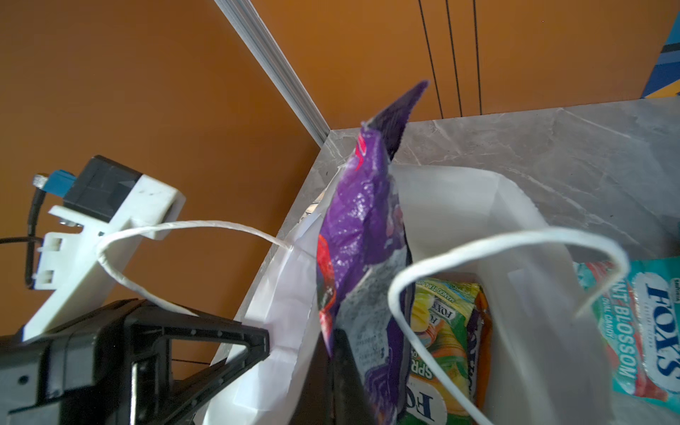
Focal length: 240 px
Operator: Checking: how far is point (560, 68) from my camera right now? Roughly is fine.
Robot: 367 millimetres
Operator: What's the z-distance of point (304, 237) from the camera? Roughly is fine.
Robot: 193 millimetres
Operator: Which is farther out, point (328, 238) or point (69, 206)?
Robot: point (69, 206)
